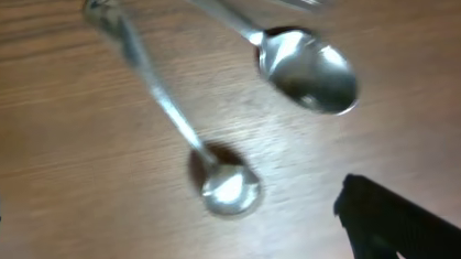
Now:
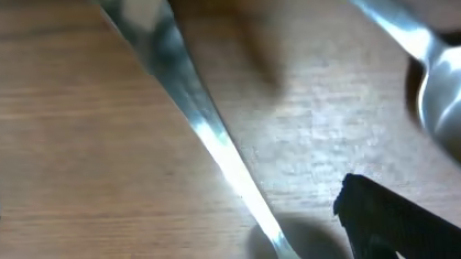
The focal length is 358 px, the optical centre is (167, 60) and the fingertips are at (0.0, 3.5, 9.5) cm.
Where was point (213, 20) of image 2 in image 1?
[155, 33]
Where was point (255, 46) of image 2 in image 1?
[177, 45]
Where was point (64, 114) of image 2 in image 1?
[76, 94]
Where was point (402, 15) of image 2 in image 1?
[243, 24]
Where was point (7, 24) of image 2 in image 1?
[44, 45]
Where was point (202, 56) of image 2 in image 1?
[150, 53]
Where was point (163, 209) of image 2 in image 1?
[137, 148]
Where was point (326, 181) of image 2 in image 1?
[227, 118]
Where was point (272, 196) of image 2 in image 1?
[197, 131]
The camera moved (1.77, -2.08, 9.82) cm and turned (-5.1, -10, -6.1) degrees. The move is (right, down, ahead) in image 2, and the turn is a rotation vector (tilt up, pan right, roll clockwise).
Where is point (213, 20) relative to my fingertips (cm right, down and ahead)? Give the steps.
Match in image 1: (155, 33)
Lens distortion: small, but the point shifts too little to triangulate reliably
Estimated depth ≈ 10.7 cm
Right of the camera = (x - centre x) × depth / focal length = (213 - 167) × 10.7 / 358 = 1.4 cm
Down from the camera = (y - centre y) × depth / focal length = (20 - 60) × 10.7 / 358 = -1.2 cm
Offset = (right, down, depth) - fingertips = (1.4, -1.2, 10.7) - (0.0, 3.5, 9.5) = (1.4, -4.7, 1.2) cm
Would the fingertips close on that exact spot? no
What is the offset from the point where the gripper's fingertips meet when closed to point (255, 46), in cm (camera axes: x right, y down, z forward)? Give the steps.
Match in image 1: (177, 45)
Lens distortion: small
With the camera's turn undone = (177, 45) rotated by (5.1, 10, 6.1) degrees = (244, 17)
Parallax in y = 17 - 46 = -29 px
Pixels from centre = 17 - 60 = -43 px
Depth = (focal length × move down - pixels from centre × move ahead) / parallax = (358 × (-2.08) - (-43) × 9.82) / (-29) = (-744.64 - (-422.26)) / (-29) = -322.38 / (-29) = 11.1 cm
Right of the camera = (x - centre x) × depth / focal length = (255 - 167) × 11.1 / 358 = 2.7 cm
Down from the camera = (y - centre y) × depth / focal length = (46 - 60) × 11.1 / 358 = -0.4 cm
Offset = (right, down, depth) - fingertips = (2.7, -0.4, 11.1) - (0.0, 3.5, 9.5) = (2.7, -3.9, 1.6) cm
Would the fingertips close on that exact spot? no
